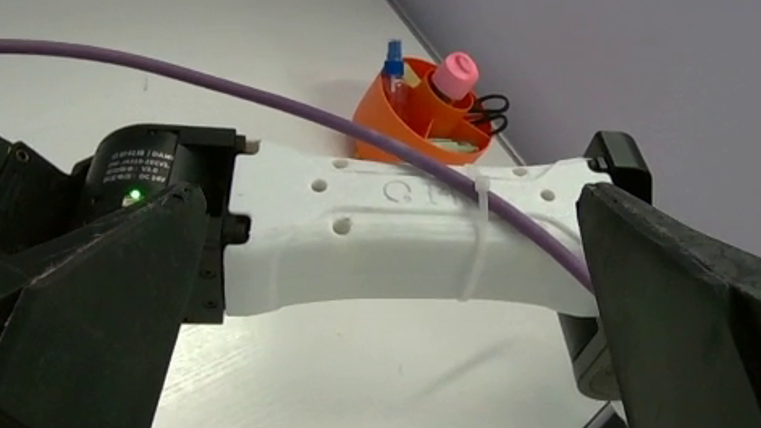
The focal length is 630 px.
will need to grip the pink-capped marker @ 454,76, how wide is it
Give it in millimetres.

Approximately 53 mm.

